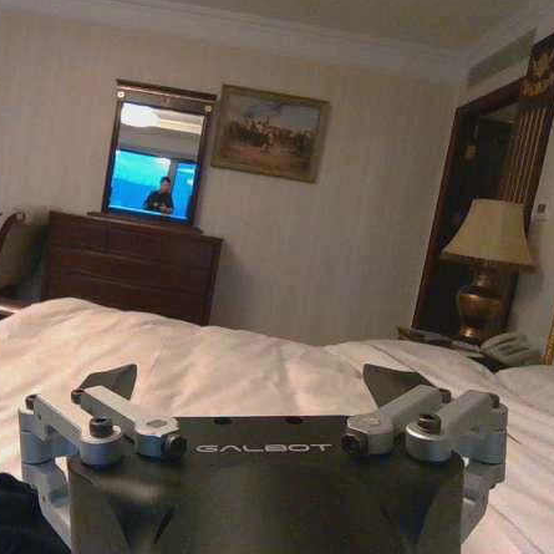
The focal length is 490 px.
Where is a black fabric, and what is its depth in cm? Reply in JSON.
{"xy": [9, 525], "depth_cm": 52.8}
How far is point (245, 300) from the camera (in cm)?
371.2
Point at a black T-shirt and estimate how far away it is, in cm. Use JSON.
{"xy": [158, 198], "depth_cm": 361.5}
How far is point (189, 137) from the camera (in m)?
3.58
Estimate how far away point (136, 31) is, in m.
3.54
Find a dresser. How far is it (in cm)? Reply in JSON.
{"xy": [108, 260], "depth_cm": 320.2}
